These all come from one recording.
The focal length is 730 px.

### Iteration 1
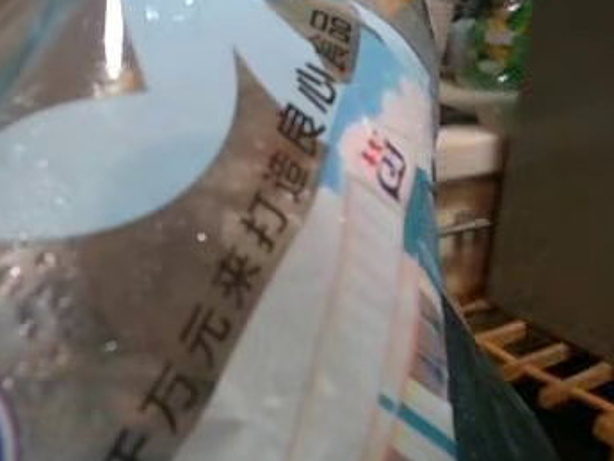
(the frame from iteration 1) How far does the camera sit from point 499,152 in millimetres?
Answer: 683 millimetres

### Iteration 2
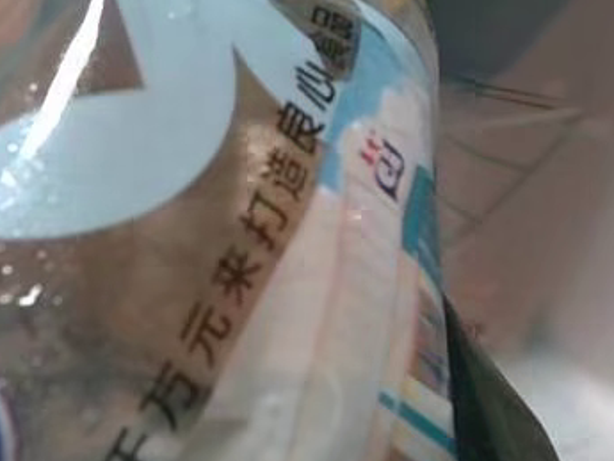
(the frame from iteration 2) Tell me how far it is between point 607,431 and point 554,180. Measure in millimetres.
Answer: 162 millimetres
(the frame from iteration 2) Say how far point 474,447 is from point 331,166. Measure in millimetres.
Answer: 29 millimetres

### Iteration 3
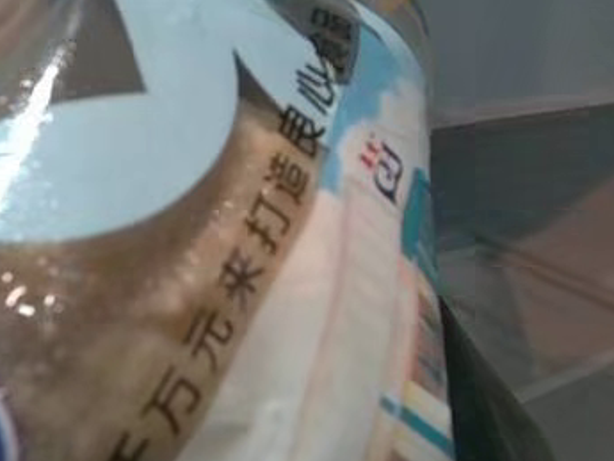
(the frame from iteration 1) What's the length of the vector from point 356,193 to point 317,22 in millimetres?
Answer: 17 millimetres

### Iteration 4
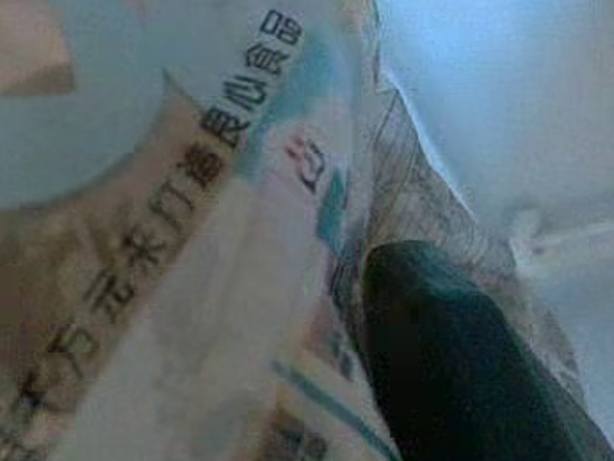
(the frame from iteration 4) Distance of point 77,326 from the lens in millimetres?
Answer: 60 millimetres
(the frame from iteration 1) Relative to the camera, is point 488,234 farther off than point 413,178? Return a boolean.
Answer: true
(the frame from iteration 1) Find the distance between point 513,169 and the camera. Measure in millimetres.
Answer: 665 millimetres
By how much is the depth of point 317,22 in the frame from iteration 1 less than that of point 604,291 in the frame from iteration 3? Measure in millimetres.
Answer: 257 millimetres
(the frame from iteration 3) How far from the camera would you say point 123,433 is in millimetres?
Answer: 55 millimetres
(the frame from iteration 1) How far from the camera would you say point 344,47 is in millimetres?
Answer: 66 millimetres
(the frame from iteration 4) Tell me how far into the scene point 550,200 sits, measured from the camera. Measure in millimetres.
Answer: 354 millimetres
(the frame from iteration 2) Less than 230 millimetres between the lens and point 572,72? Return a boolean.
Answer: false
